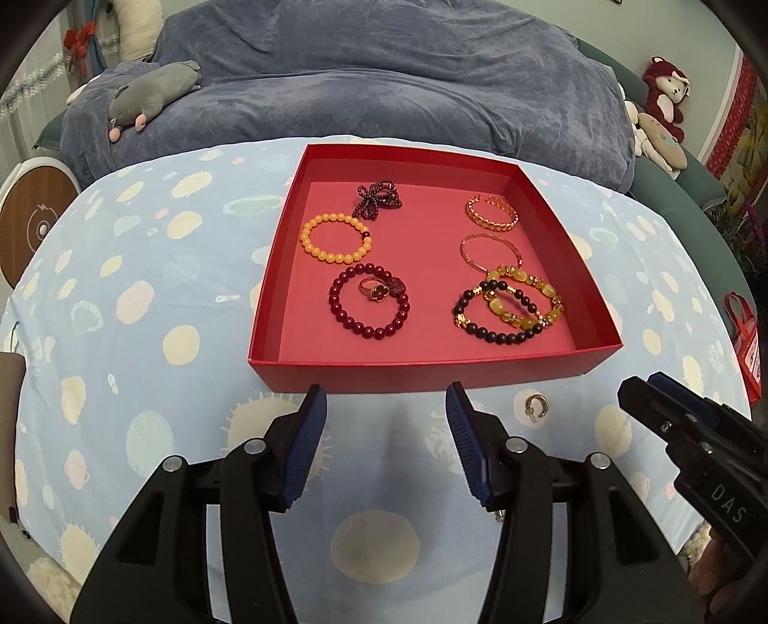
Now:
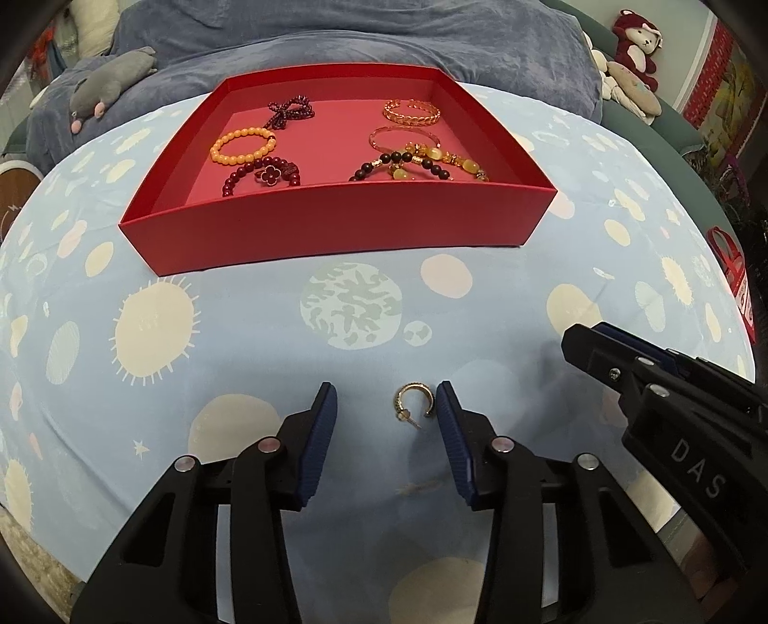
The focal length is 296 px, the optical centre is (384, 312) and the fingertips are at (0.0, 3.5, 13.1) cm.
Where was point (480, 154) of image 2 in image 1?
[554, 274]
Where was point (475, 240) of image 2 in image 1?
[554, 376]
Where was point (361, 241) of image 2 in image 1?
[475, 384]
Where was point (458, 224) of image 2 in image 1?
[548, 371]
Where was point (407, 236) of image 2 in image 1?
[506, 379]
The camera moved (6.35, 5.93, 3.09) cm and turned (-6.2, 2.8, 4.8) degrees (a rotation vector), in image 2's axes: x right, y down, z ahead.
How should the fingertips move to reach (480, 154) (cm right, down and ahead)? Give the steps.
In image 1: (554, 274)
Lens distortion: too large to triangulate
Depth by eye ≈ 20.7 cm
Right of the camera ≈ 7.8 cm
Down from the camera ≈ -12.8 cm
Offset = (right, down, depth) - fingertips = (7.8, -12.8, 20.7) - (0.0, 3.5, 13.1) = (7.8, -16.3, 7.6) cm
Would closing now pinch that exact spot? no
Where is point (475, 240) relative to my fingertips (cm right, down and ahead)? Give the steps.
In image 1: (554, 376)
Lens distortion: too large to triangulate
Depth by eye ≈ 16.6 cm
Right of the camera ≈ 5.4 cm
Down from the camera ≈ -4.3 cm
Offset = (right, down, depth) - fingertips = (5.4, -4.3, 16.6) - (0.0, 3.5, 13.1) = (5.4, -7.8, 3.5) cm
Would closing now pinch that exact spot? no
